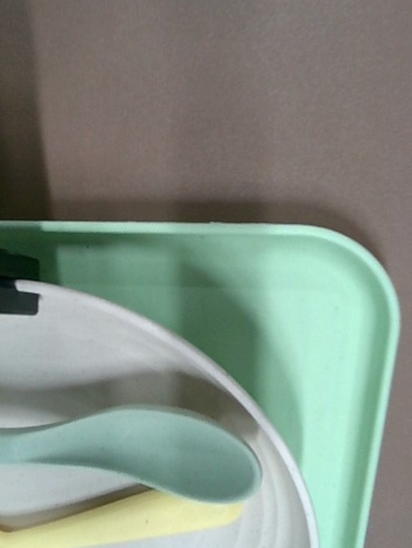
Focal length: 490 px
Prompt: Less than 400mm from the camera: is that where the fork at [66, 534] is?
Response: Yes

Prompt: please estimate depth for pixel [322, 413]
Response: ~178mm

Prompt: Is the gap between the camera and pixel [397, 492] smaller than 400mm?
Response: Yes

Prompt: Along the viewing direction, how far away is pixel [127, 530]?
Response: ~180mm

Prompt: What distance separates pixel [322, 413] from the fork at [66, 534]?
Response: ~112mm

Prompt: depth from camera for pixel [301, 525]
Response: ~155mm

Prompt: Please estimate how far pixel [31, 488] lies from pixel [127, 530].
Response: ~44mm

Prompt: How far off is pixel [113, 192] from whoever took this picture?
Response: ~166mm

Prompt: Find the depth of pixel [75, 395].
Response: ~169mm

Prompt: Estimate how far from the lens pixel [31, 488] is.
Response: ~189mm

